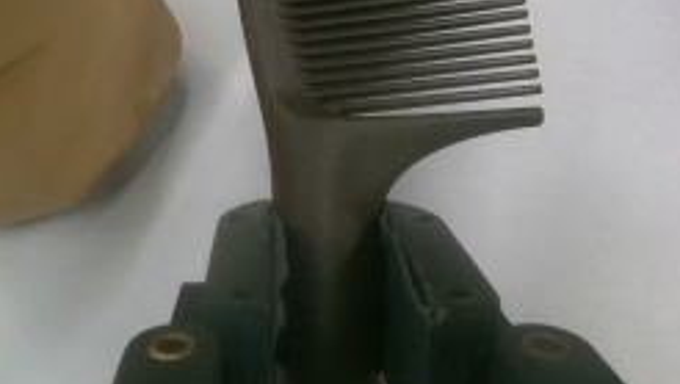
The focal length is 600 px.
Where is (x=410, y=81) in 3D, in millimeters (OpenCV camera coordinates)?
(10, -16, 91)

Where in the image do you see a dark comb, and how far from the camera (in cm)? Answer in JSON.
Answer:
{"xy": [402, 9], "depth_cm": 9.3}

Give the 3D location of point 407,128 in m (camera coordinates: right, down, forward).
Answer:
(0.009, -0.009, 0.088)

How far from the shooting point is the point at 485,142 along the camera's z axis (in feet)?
0.611

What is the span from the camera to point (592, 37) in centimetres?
21.4

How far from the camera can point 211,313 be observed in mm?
70

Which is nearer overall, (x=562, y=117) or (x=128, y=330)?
(x=128, y=330)

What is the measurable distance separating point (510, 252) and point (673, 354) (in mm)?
49

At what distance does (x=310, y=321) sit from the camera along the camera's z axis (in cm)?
8.4

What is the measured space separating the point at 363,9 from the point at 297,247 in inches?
1.45

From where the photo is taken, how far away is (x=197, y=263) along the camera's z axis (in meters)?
0.152

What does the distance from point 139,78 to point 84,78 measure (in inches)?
0.89

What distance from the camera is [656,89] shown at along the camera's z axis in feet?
0.683

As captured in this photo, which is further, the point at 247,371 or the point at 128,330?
the point at 128,330

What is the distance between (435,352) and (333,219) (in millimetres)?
24

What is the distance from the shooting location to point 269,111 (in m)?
0.089

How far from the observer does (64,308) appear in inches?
5.51
